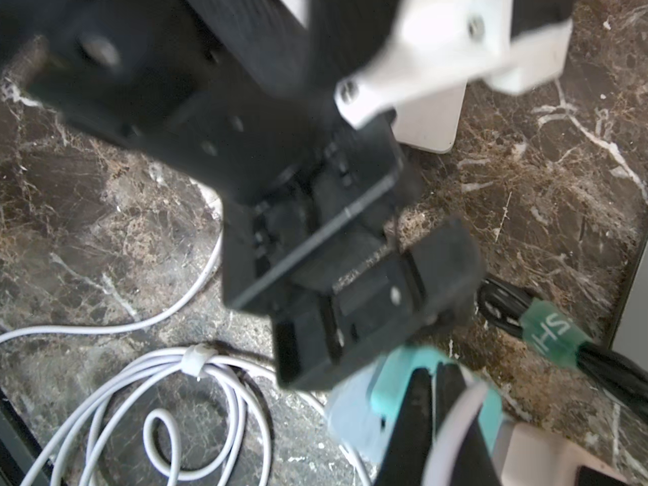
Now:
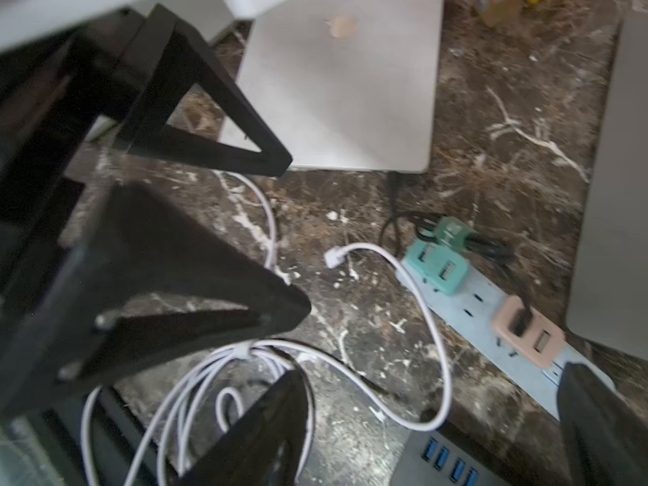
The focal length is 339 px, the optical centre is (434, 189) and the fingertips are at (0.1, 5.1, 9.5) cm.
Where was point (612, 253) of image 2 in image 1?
out of view
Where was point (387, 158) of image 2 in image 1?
[401, 127]
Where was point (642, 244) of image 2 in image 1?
out of view
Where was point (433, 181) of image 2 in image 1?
[456, 167]
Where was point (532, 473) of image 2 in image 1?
out of view
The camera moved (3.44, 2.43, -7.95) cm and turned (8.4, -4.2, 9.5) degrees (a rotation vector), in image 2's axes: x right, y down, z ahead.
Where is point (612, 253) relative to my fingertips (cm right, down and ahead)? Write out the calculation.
Same point in image 1: out of view, so can't triangulate
Estimated depth ≈ 27.7 cm
Right of the camera ≈ 14.5 cm
Down from the camera ≈ 4.8 cm
Offset = (right, down, depth) − fingertips = (14.5, 4.8, 27.7) − (0.1, 5.1, 9.5) = (14.4, -0.3, 18.2) cm
Is that point where the fingertips would close? no
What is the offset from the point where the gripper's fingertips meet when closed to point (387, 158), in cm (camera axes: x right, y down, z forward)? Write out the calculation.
Same point in image 1: (401, 127)
Lens distortion: small
Corrected for the turn = (401, 127) rotated by (-8.4, 4.2, -9.5) degrees = (421, 181)
Parallax in x = 421 − 387 = 34 px
Pixels from centre = 421 − 434 = -13 px
Depth = (focal length × move right − pixels from centre × move ahead) ÷ parallax = (339 × 3.44 − (-13) × (-7.95)) ÷ 34 = (1166.16 − 103.35) ÷ 34 = 1062.81 ÷ 34 = 31.3 cm
Right of the camera ≈ -4.5 cm
Down from the camera ≈ -2.7 cm
Offset = (right, down, depth) − fingertips = (-4.5, -2.7, 31.3) − (0.1, 5.1, 9.5) = (-4.6, -7.8, 21.8) cm
Is that point where the fingertips would close? no
